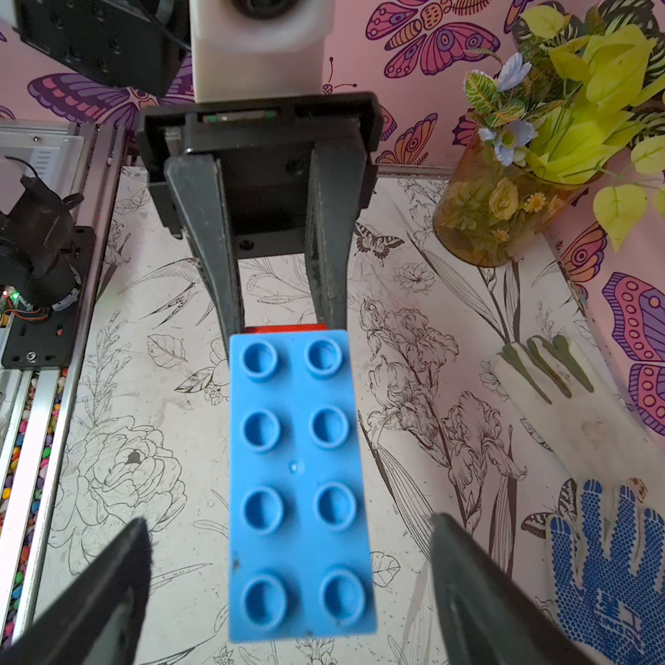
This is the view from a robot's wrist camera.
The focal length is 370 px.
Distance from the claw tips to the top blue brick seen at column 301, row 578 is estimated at 0.02 meters.
